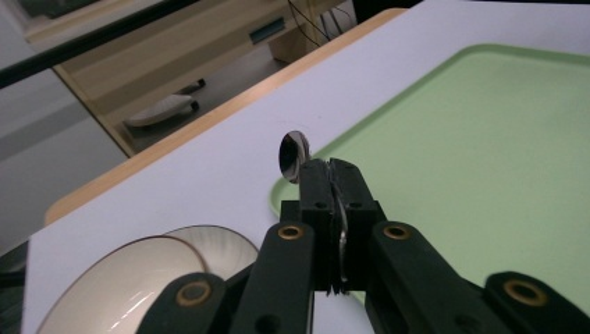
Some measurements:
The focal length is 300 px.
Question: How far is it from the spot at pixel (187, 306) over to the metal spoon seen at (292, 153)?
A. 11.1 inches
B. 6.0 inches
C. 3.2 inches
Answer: B.

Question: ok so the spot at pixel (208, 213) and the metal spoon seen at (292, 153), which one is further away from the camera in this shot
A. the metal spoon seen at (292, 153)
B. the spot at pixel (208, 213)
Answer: B.

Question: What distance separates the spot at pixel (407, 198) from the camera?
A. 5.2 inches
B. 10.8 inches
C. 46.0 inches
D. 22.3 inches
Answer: B.

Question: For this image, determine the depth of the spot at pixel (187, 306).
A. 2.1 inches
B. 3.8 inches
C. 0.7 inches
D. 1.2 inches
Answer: A.

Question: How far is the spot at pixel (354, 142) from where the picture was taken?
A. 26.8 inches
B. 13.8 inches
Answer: B.

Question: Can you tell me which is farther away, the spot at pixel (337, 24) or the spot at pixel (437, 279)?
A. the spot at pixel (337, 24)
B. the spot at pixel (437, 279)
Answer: A.

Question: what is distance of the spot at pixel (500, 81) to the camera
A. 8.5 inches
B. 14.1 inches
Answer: B.

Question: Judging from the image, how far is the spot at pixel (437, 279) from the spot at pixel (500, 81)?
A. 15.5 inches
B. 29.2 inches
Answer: A.

